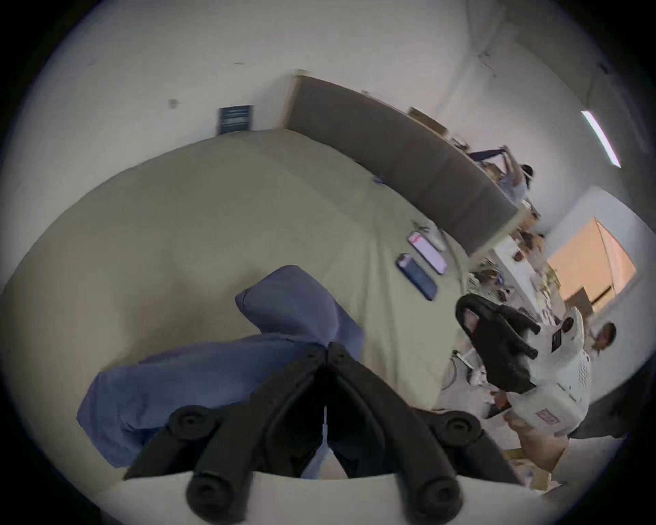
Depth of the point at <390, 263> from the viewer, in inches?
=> about 19.4 inches
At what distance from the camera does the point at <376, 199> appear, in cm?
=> about 62.5 centimeters
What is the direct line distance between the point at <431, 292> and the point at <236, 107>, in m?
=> about 1.076 meters
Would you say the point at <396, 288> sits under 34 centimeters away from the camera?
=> no
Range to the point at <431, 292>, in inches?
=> about 19.1 inches
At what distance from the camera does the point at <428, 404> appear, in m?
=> about 0.309 meters
